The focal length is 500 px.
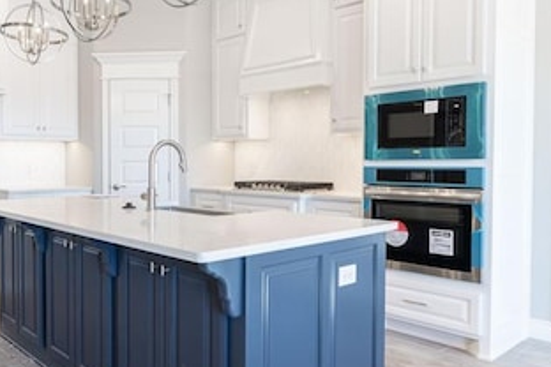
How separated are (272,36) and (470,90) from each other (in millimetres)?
1945

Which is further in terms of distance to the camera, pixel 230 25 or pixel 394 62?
pixel 230 25

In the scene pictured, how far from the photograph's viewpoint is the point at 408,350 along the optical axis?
3544 mm

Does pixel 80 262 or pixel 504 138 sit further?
pixel 504 138

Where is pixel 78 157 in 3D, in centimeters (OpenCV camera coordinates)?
(-224, -29, 538)

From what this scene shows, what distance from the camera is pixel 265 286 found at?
5.99 ft

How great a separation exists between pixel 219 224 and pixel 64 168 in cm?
408

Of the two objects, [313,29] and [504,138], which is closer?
[504,138]

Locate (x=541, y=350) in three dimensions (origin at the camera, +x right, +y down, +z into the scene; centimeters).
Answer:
(162, 106, 367)

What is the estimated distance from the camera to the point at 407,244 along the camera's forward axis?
12.1 ft

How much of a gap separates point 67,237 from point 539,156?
314 centimetres

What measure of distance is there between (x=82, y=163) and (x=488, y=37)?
399 cm

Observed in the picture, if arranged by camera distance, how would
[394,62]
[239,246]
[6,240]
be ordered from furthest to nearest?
[394,62]
[6,240]
[239,246]

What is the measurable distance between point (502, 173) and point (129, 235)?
253cm

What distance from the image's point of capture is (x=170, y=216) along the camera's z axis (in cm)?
246

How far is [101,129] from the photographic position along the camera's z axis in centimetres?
508

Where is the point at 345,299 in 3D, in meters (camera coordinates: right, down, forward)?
(0.26, 0.48, 2.21)

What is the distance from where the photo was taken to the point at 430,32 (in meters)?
3.53

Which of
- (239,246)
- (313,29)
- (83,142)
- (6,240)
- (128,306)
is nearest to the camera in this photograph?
(239,246)

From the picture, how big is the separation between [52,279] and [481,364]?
258 cm

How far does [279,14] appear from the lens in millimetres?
4663

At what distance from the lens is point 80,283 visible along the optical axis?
2.46 m

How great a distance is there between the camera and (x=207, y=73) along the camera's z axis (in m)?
5.34
